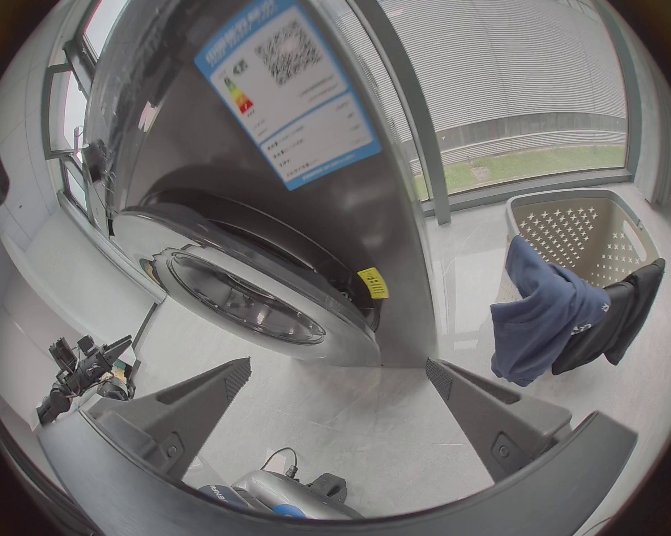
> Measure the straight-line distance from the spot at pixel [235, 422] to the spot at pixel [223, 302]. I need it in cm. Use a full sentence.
The estimated distance from the spot at pixel [223, 302] to the spot at pixel [235, 422] is 69.9 cm.
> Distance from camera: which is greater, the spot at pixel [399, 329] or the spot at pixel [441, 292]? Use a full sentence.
Out of the spot at pixel [399, 329] and the spot at pixel [441, 292], the one further from the camera is the spot at pixel [441, 292].
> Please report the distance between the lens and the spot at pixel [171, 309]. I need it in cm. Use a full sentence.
The spot at pixel [171, 309] has a depth from the camera of 202.0 cm.
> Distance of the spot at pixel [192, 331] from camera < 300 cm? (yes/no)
yes
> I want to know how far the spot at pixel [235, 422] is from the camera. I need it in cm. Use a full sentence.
The range from the camera to the spot at pixel [235, 422] is 65.0 cm.
